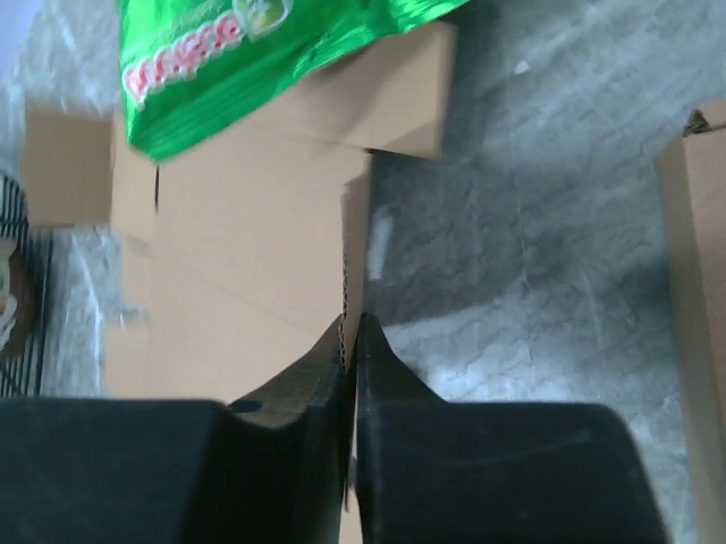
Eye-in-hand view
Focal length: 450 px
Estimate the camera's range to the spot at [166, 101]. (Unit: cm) Roughly 14.7 cm.
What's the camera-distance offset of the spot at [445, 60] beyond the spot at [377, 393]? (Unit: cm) Roughly 9.9 cm.
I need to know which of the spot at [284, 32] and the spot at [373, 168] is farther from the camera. The spot at [373, 168].
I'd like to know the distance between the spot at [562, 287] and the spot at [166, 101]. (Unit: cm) Roughly 15.5 cm.
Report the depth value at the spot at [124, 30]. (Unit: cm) Roughly 14.3 cm.
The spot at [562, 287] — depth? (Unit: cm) Roughly 16.8 cm.
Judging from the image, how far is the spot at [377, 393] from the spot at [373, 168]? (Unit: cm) Roughly 14.6 cm.
